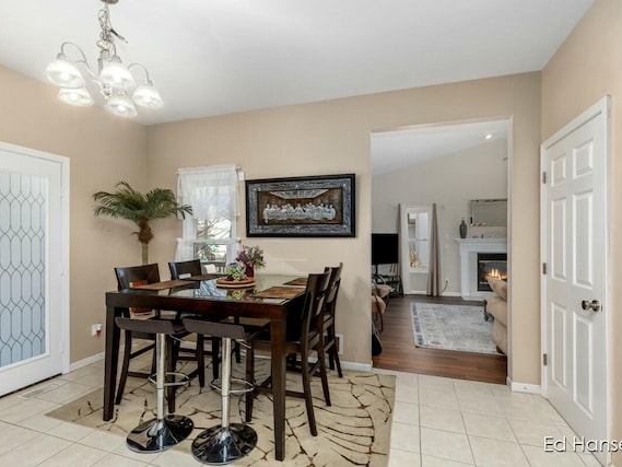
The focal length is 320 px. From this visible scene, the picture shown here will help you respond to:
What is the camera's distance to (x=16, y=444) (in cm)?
199

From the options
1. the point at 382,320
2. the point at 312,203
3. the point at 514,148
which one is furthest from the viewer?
the point at 382,320

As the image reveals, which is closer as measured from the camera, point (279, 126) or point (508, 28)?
point (508, 28)

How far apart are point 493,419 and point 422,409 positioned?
48 centimetres

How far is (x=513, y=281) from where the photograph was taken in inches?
110

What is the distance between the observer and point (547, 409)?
8.15ft

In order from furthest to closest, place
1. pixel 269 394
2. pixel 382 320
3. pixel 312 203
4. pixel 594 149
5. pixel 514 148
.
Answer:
pixel 382 320 → pixel 312 203 → pixel 514 148 → pixel 269 394 → pixel 594 149

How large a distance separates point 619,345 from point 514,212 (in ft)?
4.27

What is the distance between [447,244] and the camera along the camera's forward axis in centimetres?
722

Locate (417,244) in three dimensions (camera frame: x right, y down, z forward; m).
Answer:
(2.49, 0.26, 7.62)

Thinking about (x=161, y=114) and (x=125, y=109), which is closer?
(x=125, y=109)

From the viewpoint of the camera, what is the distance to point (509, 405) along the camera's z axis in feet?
8.37

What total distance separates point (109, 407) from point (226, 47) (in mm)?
2750

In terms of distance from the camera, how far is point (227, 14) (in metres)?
2.00

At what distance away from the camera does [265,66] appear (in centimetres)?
264

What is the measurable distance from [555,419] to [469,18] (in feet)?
9.32

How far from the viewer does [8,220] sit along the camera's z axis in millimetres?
2660

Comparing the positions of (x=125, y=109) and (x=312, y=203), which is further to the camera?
(x=312, y=203)

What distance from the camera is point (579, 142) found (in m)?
2.11

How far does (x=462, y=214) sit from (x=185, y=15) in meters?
6.69

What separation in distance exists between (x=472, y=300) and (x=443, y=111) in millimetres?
4946

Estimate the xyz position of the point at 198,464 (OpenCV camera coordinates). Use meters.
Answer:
(-0.65, 1.33, 1.84)

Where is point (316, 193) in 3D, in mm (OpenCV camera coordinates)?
(52, -420, 3324)
